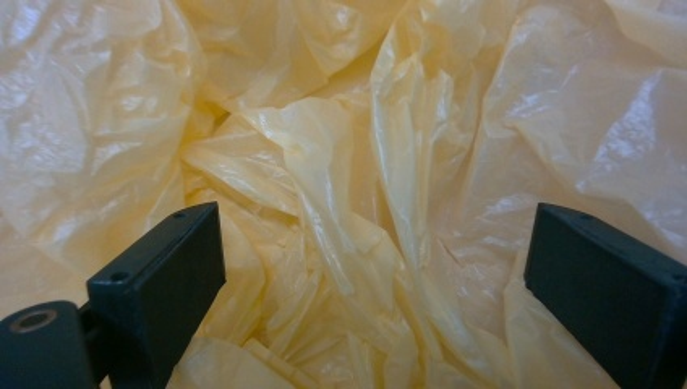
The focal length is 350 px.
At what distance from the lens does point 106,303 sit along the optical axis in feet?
0.196

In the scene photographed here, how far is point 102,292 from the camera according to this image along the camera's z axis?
5.9cm
